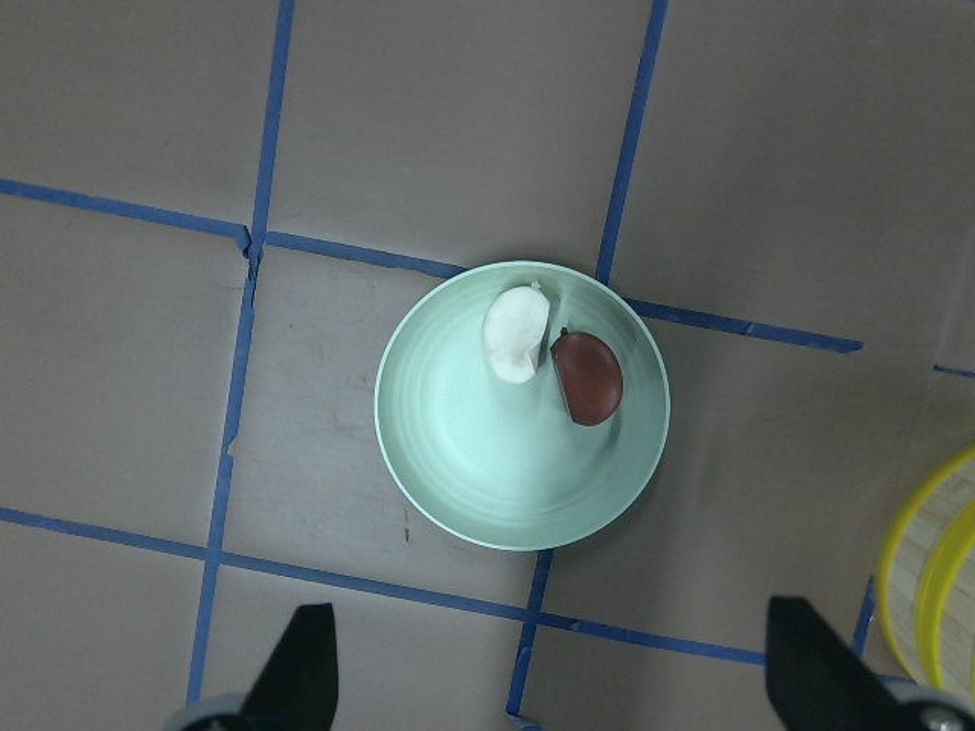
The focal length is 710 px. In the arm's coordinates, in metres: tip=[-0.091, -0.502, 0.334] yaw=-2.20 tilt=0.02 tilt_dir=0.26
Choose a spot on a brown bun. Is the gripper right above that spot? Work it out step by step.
Brown bun: pixel (590, 379)
Spot straight below the gripper: (521, 401)
Error right in the image ≈ 0.044 m
Error up in the image ≈ 0.019 m
Image right, in the arm's axes = (cos(yaw), sin(yaw)) = (cos(-2.20), sin(-2.20)) = (-0.589, -0.808)
Image up, in the arm's axes = (-sin(yaw), cos(yaw)) = (0.808, -0.589)
Move = error right * image right + error up * image up = 0.044 * (-0.589, -0.808) + 0.019 * (0.808, -0.589) = (-0.011, -0.047) m
Goal = tip + move = (-0.091, -0.502) + (-0.011, -0.047) = (-0.102, -0.549) m
Distance to move = sqrt((-0.011)^2 + (-0.047)^2) = 0.048 m
Lined up (within 0.02 m)? 0.048 >= 0.02, so no
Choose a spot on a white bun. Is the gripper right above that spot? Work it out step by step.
White bun: pixel (517, 334)
Spot straight below the gripper: (521, 401)
Error right in the image ≈ -0.001 m
Error up in the image ≈ 0.050 m
Image right, in the arm's axes = (cos(yaw), sin(yaw)) = (cos(-2.20), sin(-2.20)) = (-0.589, -0.808)
Image up, in the arm's axes = (-sin(yaw), cos(yaw)) = (0.808, -0.589)
Move = error right * image right + error up * image up = -0.001 * (-0.589, -0.808) + 0.050 * (0.808, -0.589) = (0.041, -0.029) m
Goal = tip + move = (-0.091, -0.502) + (0.041, -0.029) = (-0.050, -0.531) m
Distance to move = sqrt(0.041^2 + (-0.029)^2) = 0.050 m
Lined up (within 0.02 m)? 0.050 >= 0.02, so no
